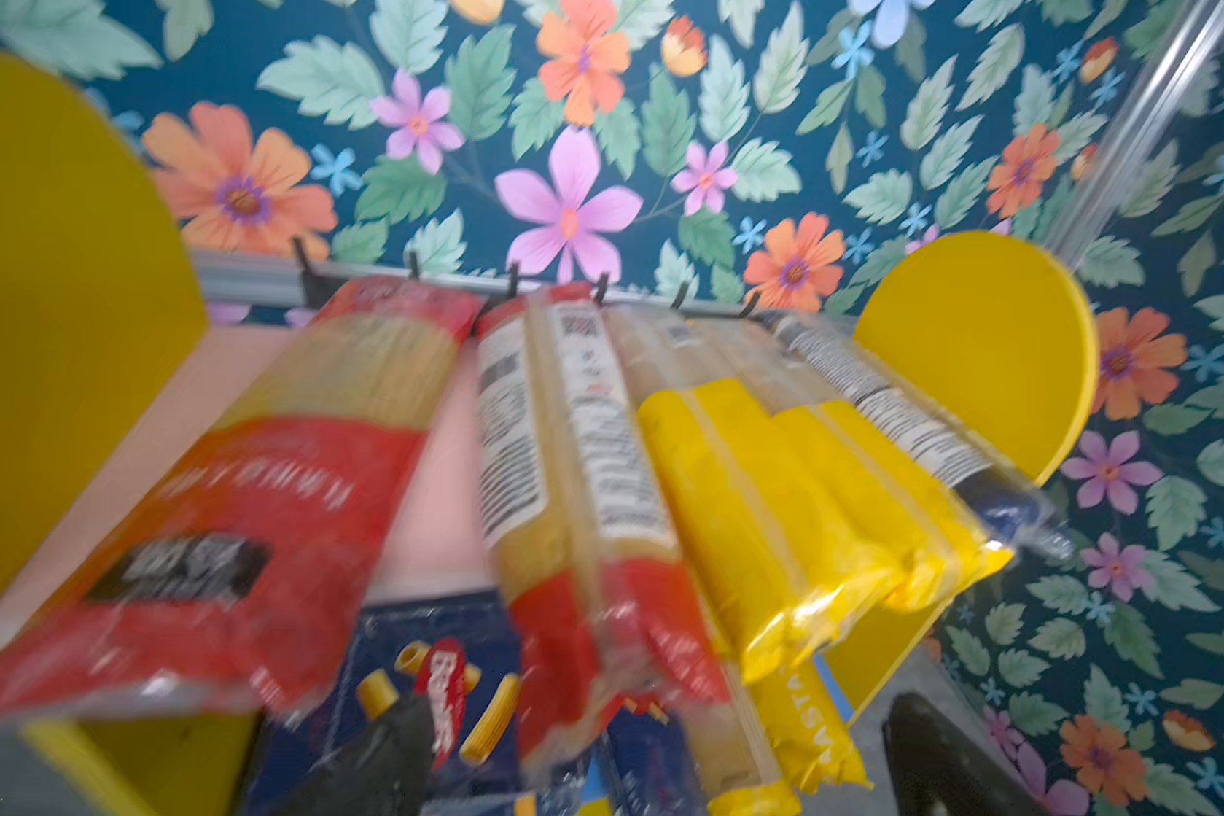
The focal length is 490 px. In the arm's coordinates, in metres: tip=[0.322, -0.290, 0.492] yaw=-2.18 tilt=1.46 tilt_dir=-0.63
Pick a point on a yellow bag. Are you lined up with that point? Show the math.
Yellow bag: at (792, 575)
Spot straight below the gripper: (628, 809)
Error right in the image ~ 0.063 m
Error up in the image ~ 0.086 m
Image right, in the arm's axes = (cos(yaw), sin(yaw)) = (cos(-2.18), sin(-2.18)) = (-0.572, -0.820)
Image up, in the arm's axes = (-sin(yaw), cos(yaw)) = (0.820, -0.572)
Move = error right * image right + error up * image up = 0.063 * (-0.572, -0.820) + 0.086 * (0.820, -0.572) = (0.034, -0.101) m
Goal = tip + move = (0.322, -0.290) + (0.034, -0.101) = (0.356, -0.391) m
Length of the move = sqrt(0.034**2 + (-0.101)**2) = 0.107 m
Lined up (within 0.02 m)? 0.107 >= 0.02, so no
